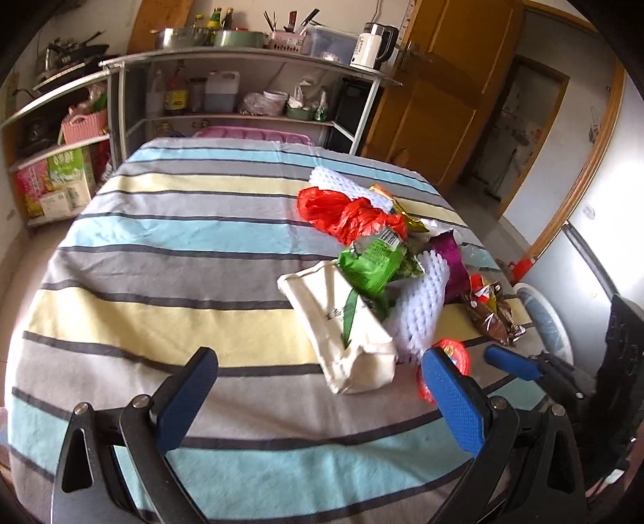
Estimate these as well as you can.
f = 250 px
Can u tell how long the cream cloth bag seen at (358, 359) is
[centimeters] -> 9.0 cm
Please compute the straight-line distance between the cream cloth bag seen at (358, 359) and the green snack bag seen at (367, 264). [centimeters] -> 7.5 cm
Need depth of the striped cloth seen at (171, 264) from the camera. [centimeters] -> 17.8 cm
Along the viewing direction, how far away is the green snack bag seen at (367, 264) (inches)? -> 7.3 in
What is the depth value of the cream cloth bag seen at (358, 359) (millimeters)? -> 138 mm
